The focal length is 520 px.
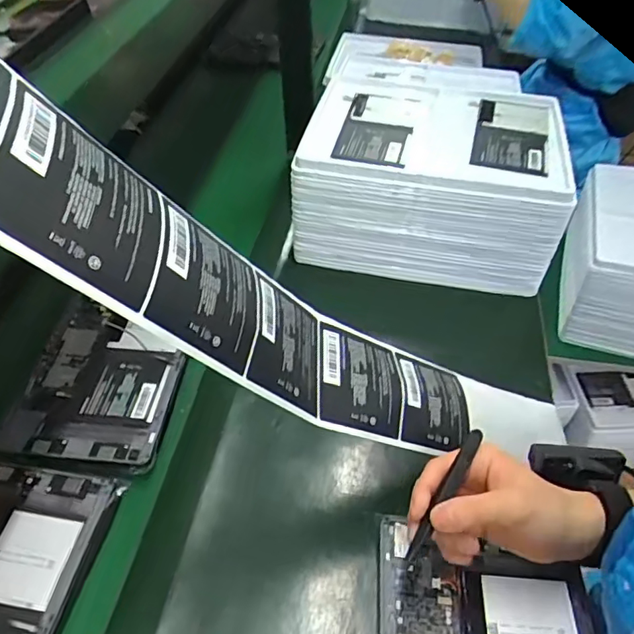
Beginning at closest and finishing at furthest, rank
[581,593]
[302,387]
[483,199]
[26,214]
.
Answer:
[26,214]
[302,387]
[581,593]
[483,199]

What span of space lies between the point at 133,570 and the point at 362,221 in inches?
17.69

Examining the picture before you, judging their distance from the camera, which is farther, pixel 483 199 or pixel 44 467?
pixel 483 199

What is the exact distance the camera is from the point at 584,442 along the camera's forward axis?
1060 millimetres

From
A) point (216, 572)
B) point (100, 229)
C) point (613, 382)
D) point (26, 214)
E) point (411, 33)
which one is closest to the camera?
point (26, 214)

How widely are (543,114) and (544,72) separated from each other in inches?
21.11

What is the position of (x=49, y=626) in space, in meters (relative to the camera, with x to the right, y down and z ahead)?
(-0.215, 0.249, 0.421)

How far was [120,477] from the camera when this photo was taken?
0.504 m

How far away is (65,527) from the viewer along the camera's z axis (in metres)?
0.472

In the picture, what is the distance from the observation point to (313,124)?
0.775m

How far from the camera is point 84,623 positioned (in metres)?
0.429

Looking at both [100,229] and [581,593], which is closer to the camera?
[100,229]

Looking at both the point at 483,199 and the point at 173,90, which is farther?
the point at 173,90

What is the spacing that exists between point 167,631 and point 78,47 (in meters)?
1.431

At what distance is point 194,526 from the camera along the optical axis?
0.494 meters

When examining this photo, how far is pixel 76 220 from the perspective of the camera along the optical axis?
0.714 ft

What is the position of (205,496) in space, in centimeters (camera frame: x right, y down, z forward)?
(-10.8, 17.3, 50.6)

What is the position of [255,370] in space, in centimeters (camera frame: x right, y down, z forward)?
(-3.7, 3.2, 31.2)

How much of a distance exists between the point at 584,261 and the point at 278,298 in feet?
2.155

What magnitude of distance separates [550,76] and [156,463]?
1151mm

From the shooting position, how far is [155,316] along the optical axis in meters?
0.249

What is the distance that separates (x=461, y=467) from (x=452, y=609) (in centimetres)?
13.1

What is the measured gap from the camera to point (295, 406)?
34.2 cm
